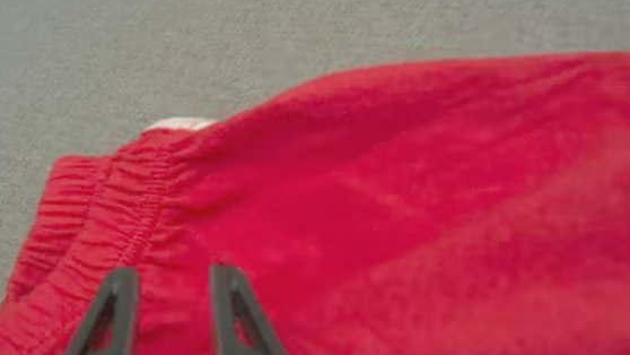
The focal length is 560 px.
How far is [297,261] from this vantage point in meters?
0.12

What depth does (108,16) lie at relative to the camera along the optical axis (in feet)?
1.05

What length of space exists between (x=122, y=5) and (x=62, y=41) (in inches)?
1.67

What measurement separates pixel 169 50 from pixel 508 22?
5.62 inches

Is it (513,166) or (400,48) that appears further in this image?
(400,48)

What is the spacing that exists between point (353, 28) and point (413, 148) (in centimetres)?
13.5

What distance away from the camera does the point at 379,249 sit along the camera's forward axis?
0.12 meters

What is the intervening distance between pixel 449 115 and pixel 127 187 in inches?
2.89

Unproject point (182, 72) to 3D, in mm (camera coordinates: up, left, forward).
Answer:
(48, 59, 257)

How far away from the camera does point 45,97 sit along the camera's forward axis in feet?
0.89

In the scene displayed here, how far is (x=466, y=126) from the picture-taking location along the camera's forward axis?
0.13 meters

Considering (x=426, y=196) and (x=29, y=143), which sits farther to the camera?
(x=29, y=143)

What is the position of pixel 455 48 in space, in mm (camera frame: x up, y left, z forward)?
(46, -49, 232)

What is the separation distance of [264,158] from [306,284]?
0.03 m

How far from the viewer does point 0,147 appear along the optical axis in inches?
9.73

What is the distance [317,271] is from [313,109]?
0.118 ft

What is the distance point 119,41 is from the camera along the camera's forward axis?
294mm

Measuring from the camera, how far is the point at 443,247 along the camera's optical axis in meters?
0.13

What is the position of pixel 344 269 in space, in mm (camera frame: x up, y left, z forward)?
(-19, -6, 122)

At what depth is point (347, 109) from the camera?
0.13 metres

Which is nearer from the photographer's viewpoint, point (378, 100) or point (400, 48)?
point (378, 100)
